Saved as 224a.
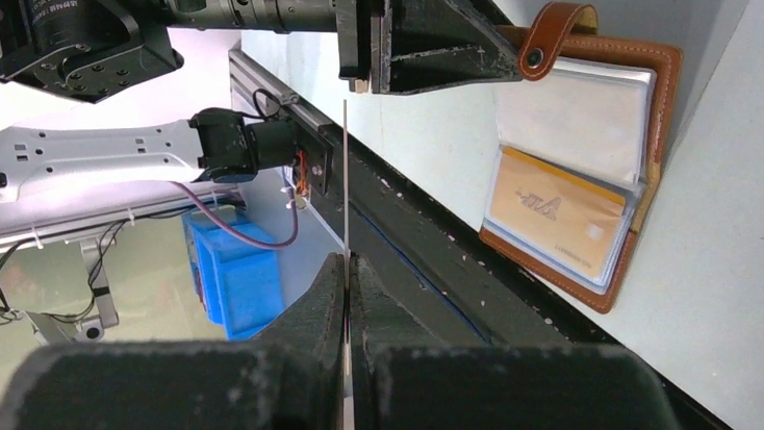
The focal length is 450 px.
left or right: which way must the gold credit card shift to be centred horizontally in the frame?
left
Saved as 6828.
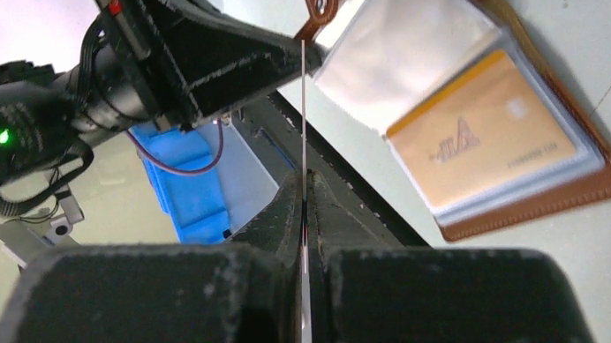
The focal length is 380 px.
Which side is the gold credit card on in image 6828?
right
